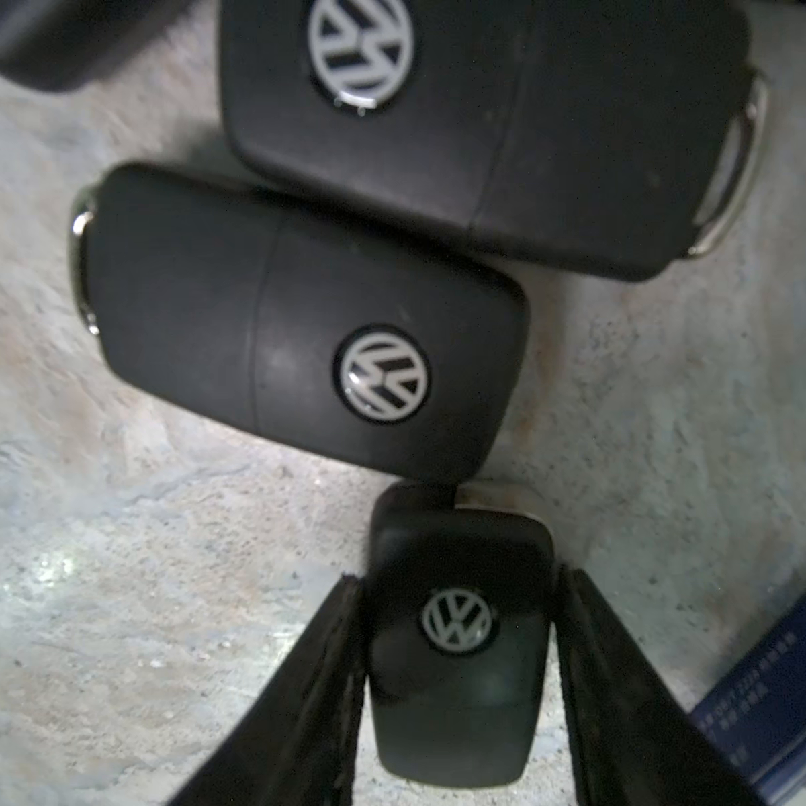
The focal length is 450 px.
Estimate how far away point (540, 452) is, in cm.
9.0
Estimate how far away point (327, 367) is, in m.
0.071
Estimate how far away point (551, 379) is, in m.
0.087
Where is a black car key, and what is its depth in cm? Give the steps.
Pixel: (340, 340)
Opposite edges: (70, 254), (511, 389)
Apparent span = sqrt((511 - 70)**2 + (389 - 254)**2) = 461 px
Actual span ~ 7.1 cm
Distance from the camera = focal length * actual span / apparent span = 450 * 7.1 / 461 = 6.9 cm
